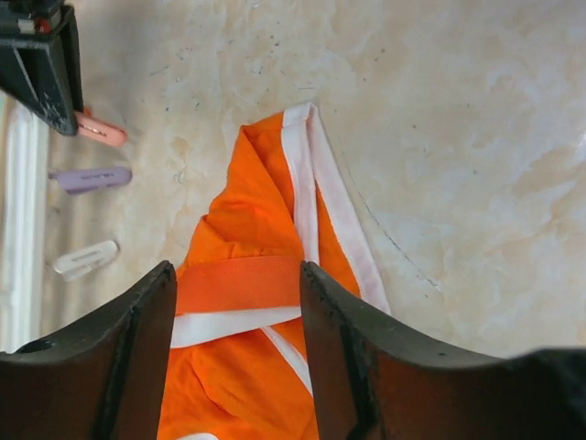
**Question:** Should a planner that only sees the left half of the picture be able to grasp the purple clip at (78, 181)?
**Answer:** yes

**Question:** Scanning the photo from its right edge to its left, does the centre come after or before the salmon-pink clip at (97, 130)?
**Answer:** before

